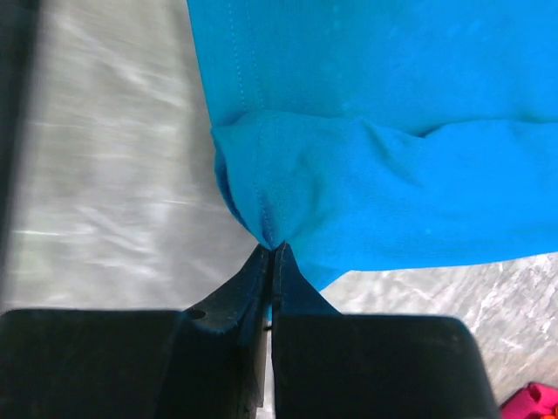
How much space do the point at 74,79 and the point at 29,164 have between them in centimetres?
4.4

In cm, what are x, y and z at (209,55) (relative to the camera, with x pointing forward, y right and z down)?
(13.7, -3.1, -6.1)

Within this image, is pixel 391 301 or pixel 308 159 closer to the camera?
pixel 308 159

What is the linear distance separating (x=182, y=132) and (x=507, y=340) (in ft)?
0.927

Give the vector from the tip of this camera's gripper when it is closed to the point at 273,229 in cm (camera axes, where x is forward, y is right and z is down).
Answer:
(2.2, -0.1, -0.8)

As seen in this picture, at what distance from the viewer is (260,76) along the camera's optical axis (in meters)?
0.146

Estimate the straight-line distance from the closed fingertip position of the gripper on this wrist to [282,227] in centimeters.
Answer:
3.0

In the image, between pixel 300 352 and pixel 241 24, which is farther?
pixel 241 24

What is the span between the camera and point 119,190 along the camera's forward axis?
0.520 feet

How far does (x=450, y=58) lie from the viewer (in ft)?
0.507

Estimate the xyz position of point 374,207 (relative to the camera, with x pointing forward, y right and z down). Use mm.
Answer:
(181, 47, 0)

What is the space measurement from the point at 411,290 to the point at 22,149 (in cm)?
22.1

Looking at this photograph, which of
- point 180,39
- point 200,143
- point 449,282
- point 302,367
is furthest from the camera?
point 449,282

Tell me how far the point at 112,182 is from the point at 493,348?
0.294 m

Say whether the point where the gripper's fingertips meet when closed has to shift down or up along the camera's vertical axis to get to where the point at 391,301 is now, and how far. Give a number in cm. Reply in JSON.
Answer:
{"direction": "down", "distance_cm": 4.3}

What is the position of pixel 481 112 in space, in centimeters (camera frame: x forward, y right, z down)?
(16.9, 9.7, -4.7)

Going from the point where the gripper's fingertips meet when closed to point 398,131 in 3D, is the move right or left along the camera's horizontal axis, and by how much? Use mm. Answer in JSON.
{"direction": "right", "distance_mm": 60}

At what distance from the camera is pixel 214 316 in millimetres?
72

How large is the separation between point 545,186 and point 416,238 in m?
0.076

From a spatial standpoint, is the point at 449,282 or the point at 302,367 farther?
the point at 449,282

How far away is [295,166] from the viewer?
16.7cm

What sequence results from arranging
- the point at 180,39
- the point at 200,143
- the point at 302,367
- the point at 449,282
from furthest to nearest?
the point at 449,282 → the point at 200,143 → the point at 180,39 → the point at 302,367

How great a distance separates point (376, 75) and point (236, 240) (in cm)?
10.5

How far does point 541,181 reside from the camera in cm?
18.7

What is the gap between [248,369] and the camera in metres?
0.062

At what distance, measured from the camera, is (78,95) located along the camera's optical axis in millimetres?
136

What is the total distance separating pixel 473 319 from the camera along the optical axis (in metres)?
0.246
